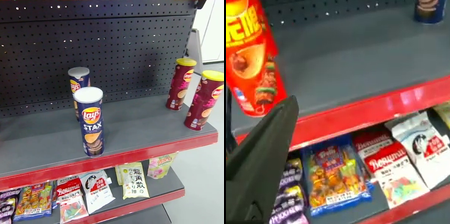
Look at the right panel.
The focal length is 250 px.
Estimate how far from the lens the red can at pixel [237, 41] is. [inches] 11.1 inches
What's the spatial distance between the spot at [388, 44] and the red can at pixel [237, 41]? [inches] 10.5 inches
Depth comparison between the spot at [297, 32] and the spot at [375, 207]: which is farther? the spot at [375, 207]
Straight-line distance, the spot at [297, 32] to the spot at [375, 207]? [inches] 18.7 inches
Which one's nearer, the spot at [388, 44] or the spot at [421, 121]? the spot at [388, 44]
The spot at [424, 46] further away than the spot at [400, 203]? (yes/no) no
